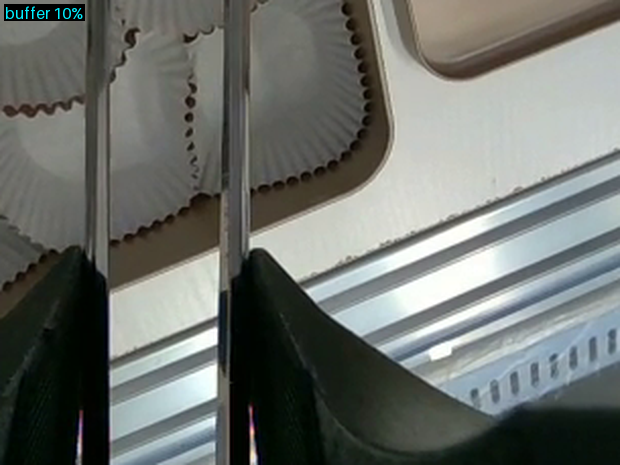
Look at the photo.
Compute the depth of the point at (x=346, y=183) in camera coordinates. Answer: approx. 27.0 cm
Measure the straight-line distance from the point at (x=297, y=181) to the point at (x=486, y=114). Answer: approx. 10.5 cm
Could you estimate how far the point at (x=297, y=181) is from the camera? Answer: approx. 27.7 cm
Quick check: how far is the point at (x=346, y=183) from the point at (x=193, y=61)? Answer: approx. 6.5 cm
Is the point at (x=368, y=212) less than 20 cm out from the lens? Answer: nope
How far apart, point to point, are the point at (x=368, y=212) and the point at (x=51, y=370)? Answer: approx. 26.1 cm
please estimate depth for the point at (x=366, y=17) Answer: approx. 24.4 cm
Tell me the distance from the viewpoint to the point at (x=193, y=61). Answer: approx. 25.0 cm
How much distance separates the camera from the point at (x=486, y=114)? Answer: approx. 34.1 cm
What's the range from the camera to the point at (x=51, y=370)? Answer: approx. 9.1 cm
